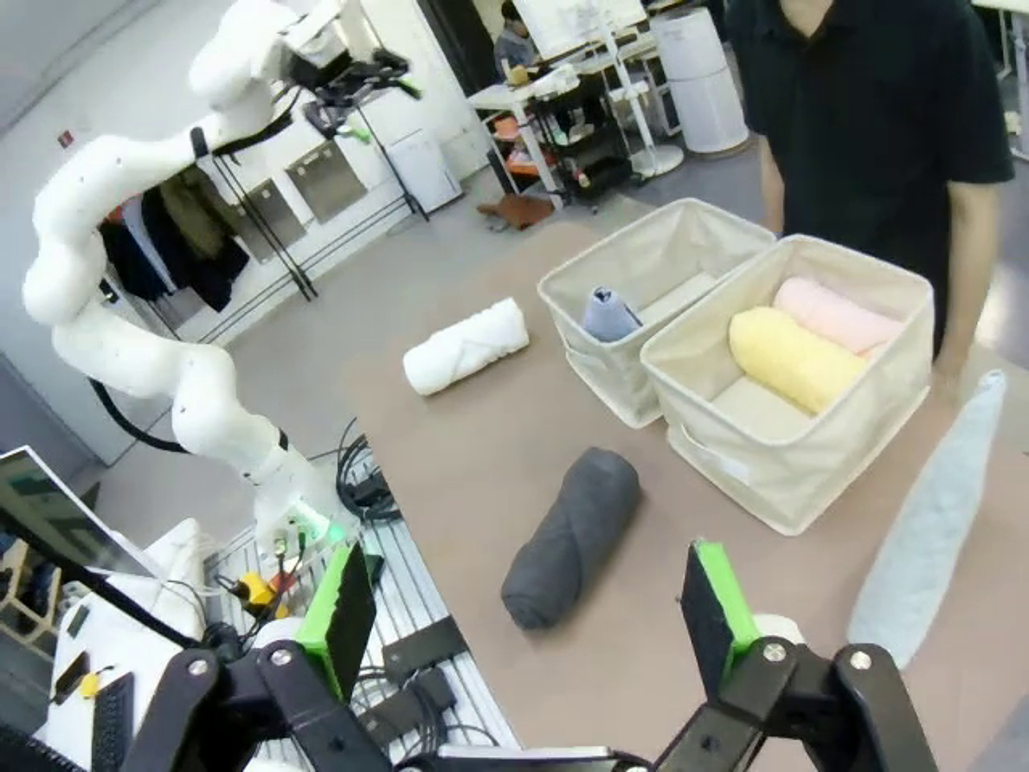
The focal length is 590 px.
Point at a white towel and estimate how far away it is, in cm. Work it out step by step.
Location: (494, 333)
Edge pixels: (407, 378), (524, 317)
Size in the image = sqrt((524 - 407)^2 + (378 - 317)^2) = 132 px
Actual size: about 21.4 cm
Depth = focal length * actual size / size in the image = 590 * 21.4 / 132 = 95.7 cm
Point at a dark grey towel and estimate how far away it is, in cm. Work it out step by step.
Location: (576, 537)
Edge pixels: (520, 626), (622, 458)
Size in the image = sqrt((622 - 520)^2 + (626 - 458)^2) = 197 px
Actual size: about 20.8 cm
Depth = focal length * actual size / size in the image = 590 * 20.8 / 197 = 62.3 cm
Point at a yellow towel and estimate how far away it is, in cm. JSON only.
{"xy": [801, 365], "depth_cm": 60.1}
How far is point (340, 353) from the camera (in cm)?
315.2
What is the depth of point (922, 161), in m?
0.532
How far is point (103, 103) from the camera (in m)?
2.842
